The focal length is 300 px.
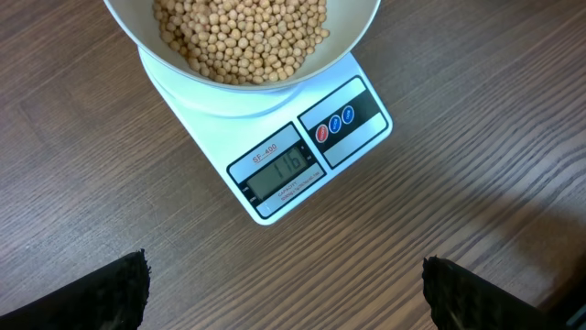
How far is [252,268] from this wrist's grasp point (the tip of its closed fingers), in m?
0.182

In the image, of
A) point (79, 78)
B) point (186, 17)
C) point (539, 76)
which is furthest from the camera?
point (539, 76)

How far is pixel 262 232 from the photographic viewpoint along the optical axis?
0.266 meters

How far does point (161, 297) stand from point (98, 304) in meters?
0.207

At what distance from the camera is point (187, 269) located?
0.839 feet

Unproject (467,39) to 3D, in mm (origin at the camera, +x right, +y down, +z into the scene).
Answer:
(177, -128, 300)

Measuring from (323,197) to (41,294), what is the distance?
0.810ft

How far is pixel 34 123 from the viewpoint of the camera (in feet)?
0.793

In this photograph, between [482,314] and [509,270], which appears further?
[509,270]

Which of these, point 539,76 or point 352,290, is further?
point 539,76

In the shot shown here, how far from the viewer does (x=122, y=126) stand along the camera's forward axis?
0.824 ft

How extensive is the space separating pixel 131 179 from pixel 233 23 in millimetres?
153

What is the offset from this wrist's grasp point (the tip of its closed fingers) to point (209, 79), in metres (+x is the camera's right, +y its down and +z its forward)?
(-0.059, -0.095, 0.117)

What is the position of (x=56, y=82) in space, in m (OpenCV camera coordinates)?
(-0.197, -0.069, 0.245)

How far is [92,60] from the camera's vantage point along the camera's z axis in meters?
0.249

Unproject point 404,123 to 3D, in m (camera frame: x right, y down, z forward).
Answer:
(0.108, -0.041, 0.288)

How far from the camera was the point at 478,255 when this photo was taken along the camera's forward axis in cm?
29.6

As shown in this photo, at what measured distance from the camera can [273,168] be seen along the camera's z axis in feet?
0.820

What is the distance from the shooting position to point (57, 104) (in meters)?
0.244

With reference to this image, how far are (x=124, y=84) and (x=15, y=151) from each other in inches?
3.97

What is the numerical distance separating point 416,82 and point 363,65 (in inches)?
2.22

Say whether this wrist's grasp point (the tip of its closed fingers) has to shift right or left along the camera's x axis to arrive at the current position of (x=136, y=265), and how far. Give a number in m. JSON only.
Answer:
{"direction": "left", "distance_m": 0.046}

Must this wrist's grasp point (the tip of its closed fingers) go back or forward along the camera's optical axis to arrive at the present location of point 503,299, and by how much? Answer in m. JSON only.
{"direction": "back", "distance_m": 0.028}

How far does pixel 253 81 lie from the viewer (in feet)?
0.716

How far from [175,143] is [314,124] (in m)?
0.121

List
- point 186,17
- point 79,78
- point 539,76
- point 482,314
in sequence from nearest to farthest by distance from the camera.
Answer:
point 482,314
point 186,17
point 79,78
point 539,76
